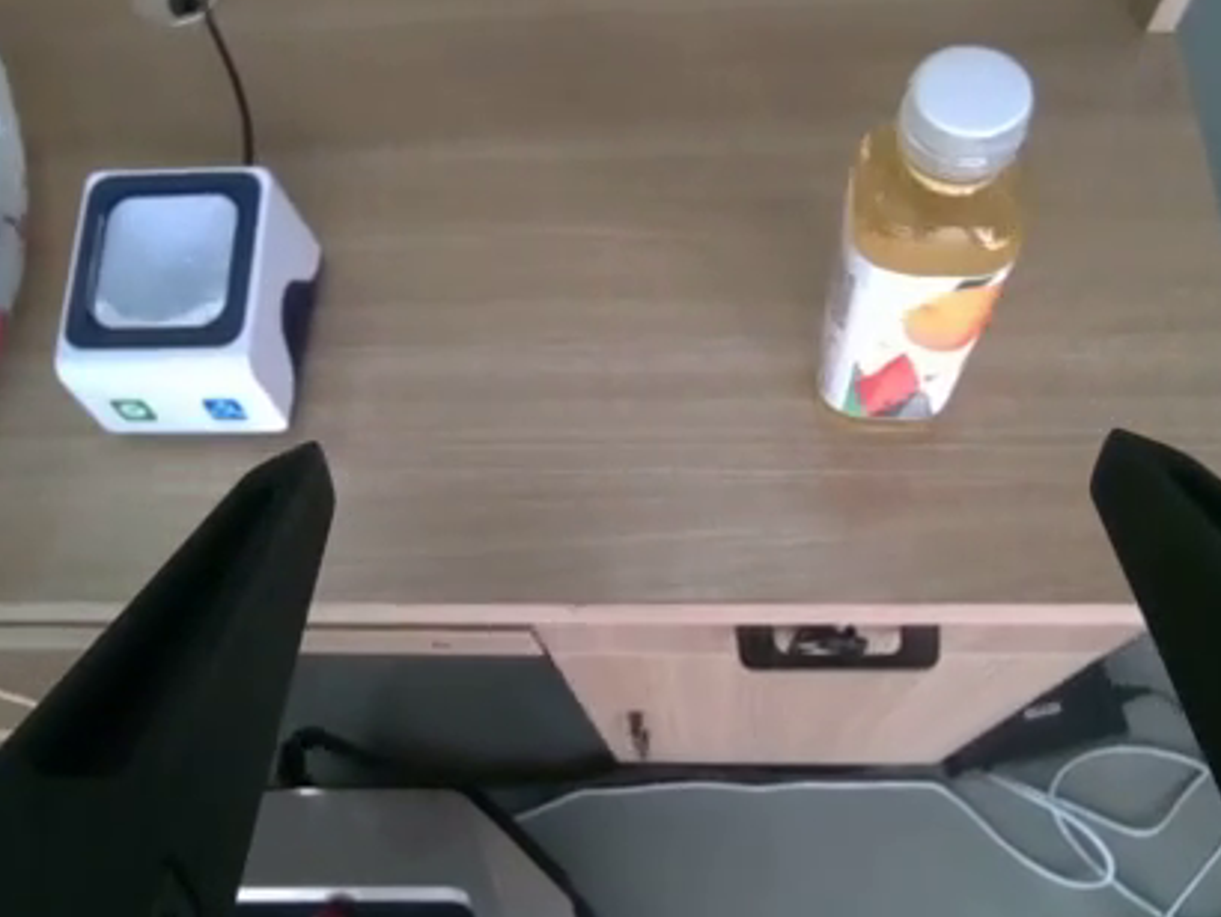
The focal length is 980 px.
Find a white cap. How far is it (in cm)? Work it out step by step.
Position in the image: (969, 93)
Endpoints: (966, 49), (966, 180)
Apparent size = 180 − 49 = 131 px
Real size ≈ 4.0 cm
Distance from the camera = focal length × real size / apparent size = 980 × 4.0 / 131 = 29.9 cm
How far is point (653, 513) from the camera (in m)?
0.454
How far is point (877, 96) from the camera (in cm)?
54.1
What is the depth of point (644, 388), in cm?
47.9
